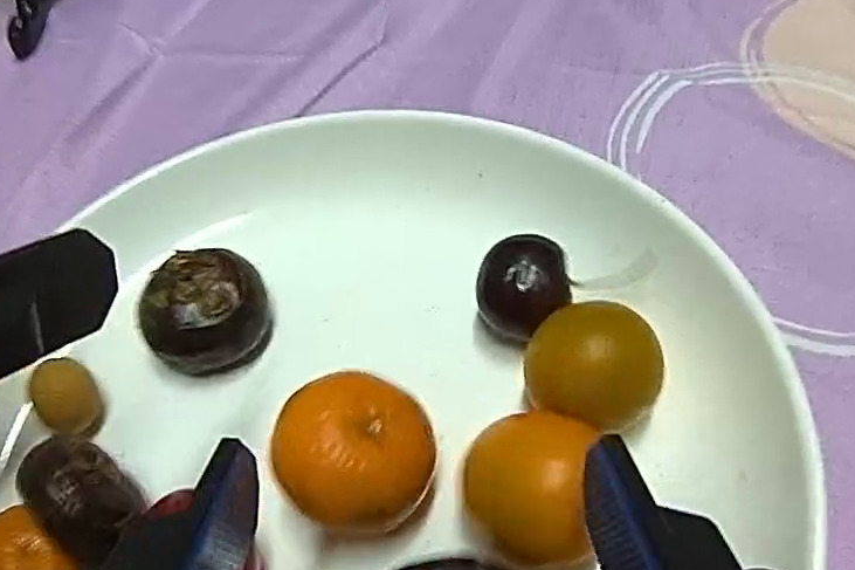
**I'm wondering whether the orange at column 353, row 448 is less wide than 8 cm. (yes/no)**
Yes

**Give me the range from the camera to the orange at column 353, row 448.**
From the viewpoint of this photo, the orange at column 353, row 448 is 159 mm away.

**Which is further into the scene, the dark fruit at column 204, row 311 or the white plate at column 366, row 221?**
Depth comparison of the dark fruit at column 204, row 311 and the white plate at column 366, row 221: the farther is the white plate.

